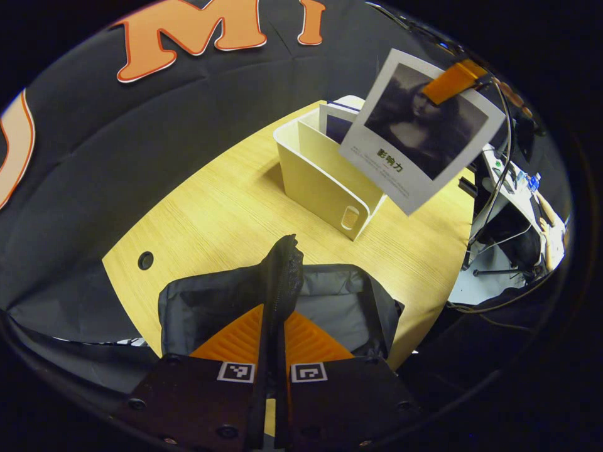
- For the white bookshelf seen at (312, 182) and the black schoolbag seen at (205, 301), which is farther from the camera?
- The white bookshelf
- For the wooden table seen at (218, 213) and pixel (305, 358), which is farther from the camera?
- The wooden table seen at (218, 213)
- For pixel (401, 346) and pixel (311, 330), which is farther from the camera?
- Pixel (401, 346)
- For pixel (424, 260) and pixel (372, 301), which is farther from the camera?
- Pixel (424, 260)
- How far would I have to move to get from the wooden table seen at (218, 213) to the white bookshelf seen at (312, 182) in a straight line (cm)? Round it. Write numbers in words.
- Twenty-six centimetres
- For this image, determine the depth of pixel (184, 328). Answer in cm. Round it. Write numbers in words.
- Twenty-seven centimetres
